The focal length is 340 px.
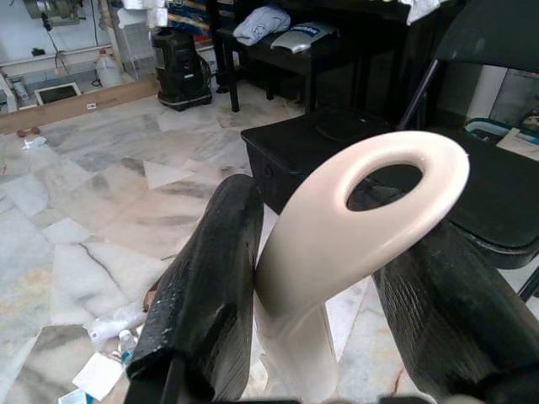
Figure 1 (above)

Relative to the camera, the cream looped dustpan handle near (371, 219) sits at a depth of 63 millimeters.
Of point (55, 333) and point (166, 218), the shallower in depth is point (55, 333).
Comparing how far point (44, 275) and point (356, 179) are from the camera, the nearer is point (356, 179).
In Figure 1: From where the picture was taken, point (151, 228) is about 1222 millimeters away.
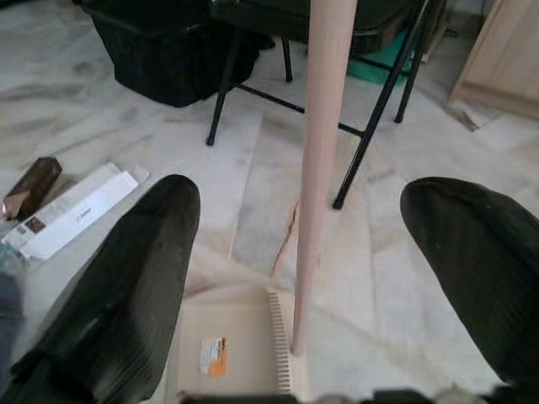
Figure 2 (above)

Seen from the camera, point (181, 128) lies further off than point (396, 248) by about 249 millimeters.
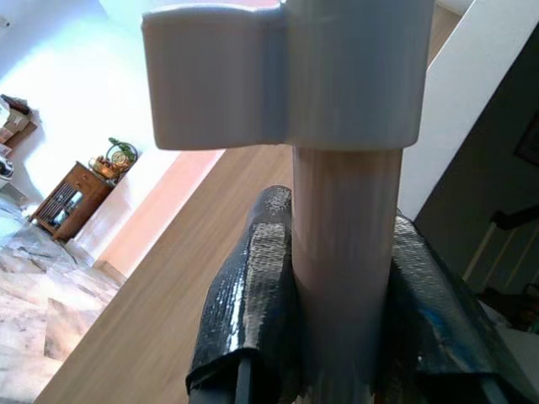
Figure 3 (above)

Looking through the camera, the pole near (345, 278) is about 58 millimeters away.
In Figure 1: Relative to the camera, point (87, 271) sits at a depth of 1081 millimeters.
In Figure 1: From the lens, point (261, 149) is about 1159 millimeters away.
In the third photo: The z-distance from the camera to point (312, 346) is 64 millimeters.
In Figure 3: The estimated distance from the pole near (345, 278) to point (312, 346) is 16 millimeters.
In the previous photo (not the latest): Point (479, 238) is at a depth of 69 millimeters.
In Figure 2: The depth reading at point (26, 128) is 1027 millimeters.
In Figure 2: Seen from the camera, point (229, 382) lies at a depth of 576 millimeters.
